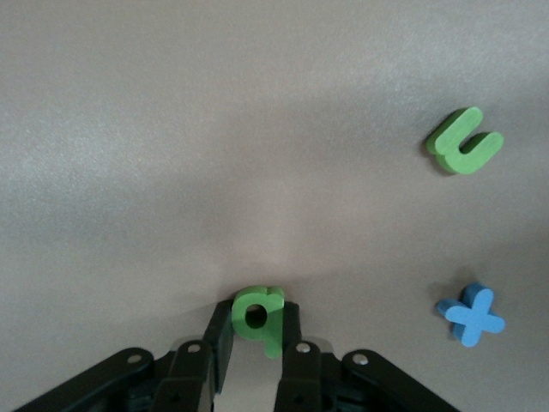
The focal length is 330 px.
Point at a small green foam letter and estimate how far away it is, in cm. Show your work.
Location: (466, 159)
Opposite edges: (445, 120), (484, 163)
Apparent span = sqrt((484 - 445)^2 + (163 - 120)^2) = 58 px
Physical span: about 2.5 cm
Distance = focal length * physical span / apparent span = 330 * 2.5 / 58 = 14.2 cm
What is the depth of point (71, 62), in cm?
13.4
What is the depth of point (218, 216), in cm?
14.8
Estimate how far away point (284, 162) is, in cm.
14.5
